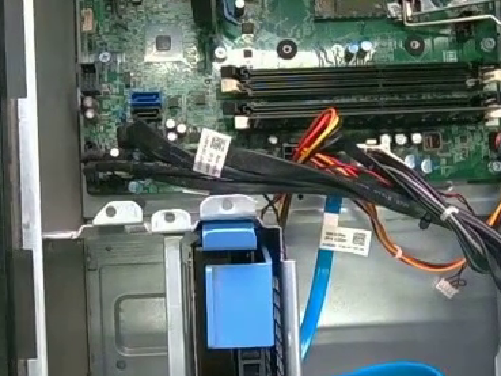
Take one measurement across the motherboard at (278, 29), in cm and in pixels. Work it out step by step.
Real span ≈ 24.1 cm
Opposite edges: (79, 29), (496, 29)
Apparent span = 496 - 79 = 417 px
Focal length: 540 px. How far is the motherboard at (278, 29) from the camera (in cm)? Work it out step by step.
Depth = focal length · real span / apparent span = 540 · 24.1 / 417 = 31.2 cm
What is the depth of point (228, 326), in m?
0.166
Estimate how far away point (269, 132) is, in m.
0.307
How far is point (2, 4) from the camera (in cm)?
15.5
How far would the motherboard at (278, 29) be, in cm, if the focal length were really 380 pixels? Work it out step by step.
Depth = focal length · real span / apparent span = 380 · 24.1 / 417 = 22.0 cm
